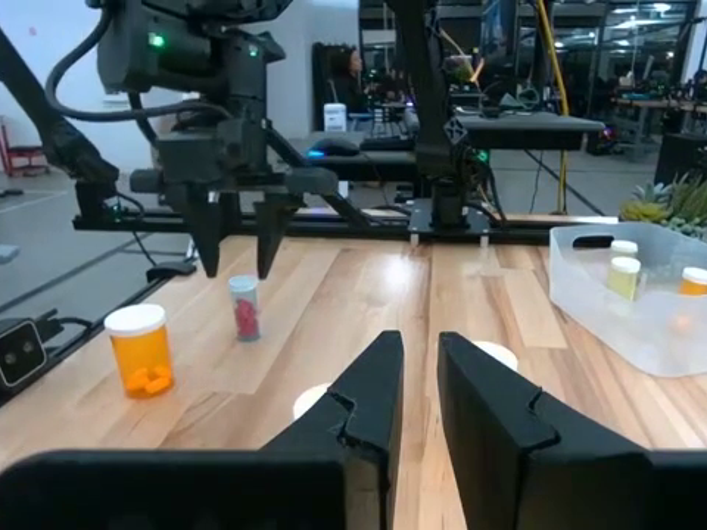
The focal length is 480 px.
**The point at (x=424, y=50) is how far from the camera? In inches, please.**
23.9 in

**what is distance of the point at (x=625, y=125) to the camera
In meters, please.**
4.185 m

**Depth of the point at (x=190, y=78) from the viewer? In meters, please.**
0.381 m

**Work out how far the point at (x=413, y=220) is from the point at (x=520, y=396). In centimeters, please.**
71.3 cm

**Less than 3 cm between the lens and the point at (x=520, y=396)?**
no

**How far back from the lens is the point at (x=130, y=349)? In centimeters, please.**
37.8 cm

